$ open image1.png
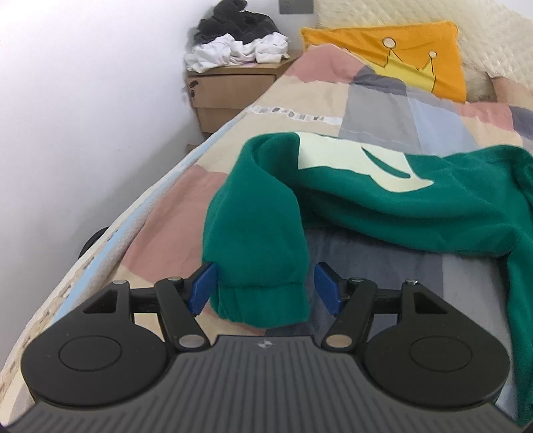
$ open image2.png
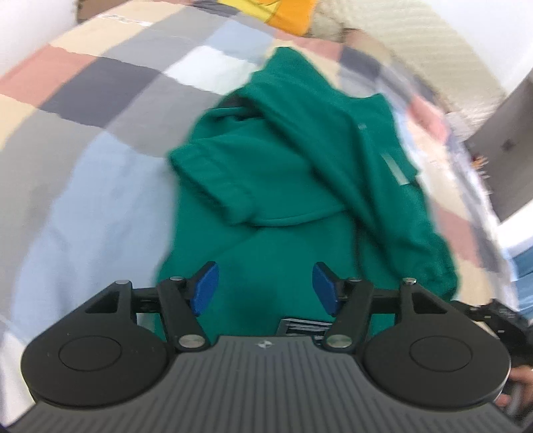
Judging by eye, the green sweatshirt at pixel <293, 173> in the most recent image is 322 mm from the camera.
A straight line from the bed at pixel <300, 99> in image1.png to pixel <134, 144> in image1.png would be 641 mm long.
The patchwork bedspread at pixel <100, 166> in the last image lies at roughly 242 mm from the camera.
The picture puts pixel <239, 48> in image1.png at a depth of 824 mm.
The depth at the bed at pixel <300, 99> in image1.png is 545 mm.
